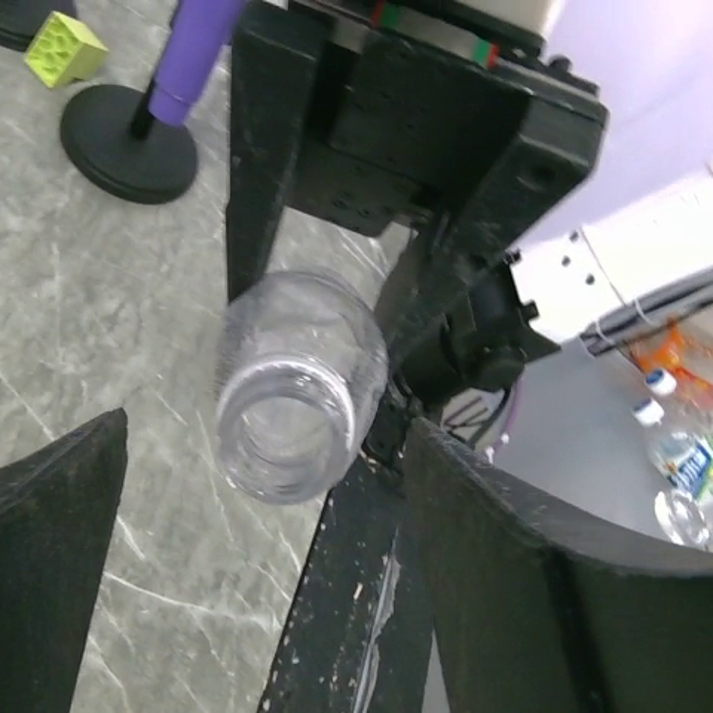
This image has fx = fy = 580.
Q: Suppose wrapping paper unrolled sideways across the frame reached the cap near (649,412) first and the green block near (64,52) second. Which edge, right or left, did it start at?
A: right
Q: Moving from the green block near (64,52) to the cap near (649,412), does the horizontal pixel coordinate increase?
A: yes
